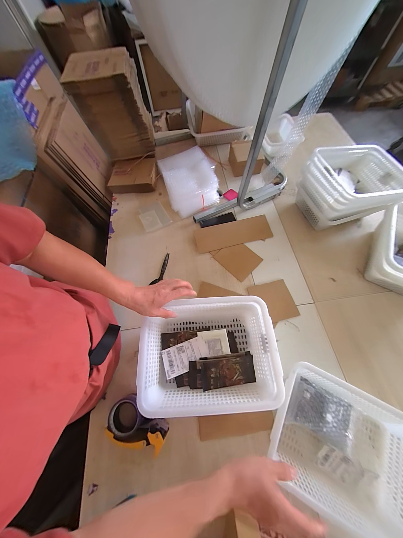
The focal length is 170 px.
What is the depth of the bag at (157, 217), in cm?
80.9
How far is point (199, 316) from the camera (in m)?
0.421
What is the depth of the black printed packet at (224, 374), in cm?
47.3
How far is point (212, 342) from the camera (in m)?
0.509
